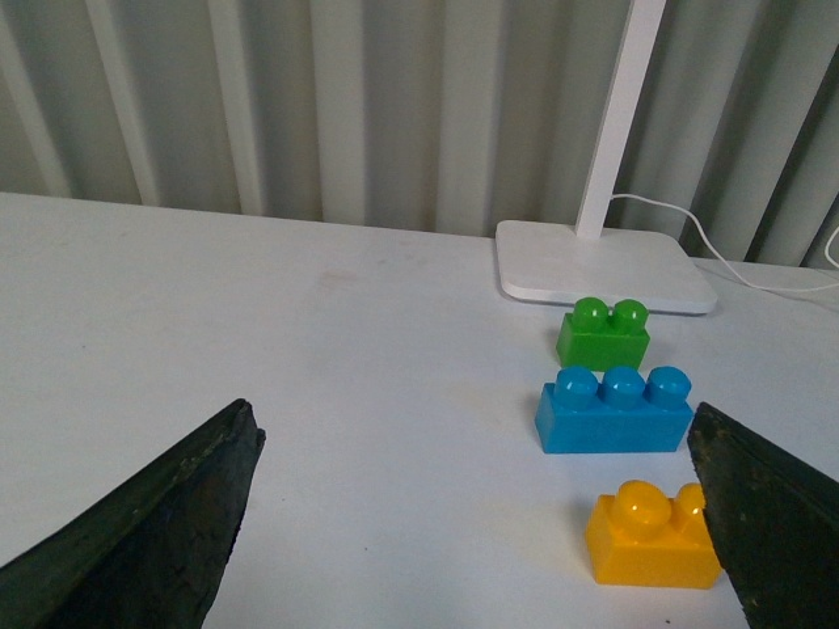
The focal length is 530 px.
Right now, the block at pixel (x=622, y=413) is 0.261 m from the gripper tips.
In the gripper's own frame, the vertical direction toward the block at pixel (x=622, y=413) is down.
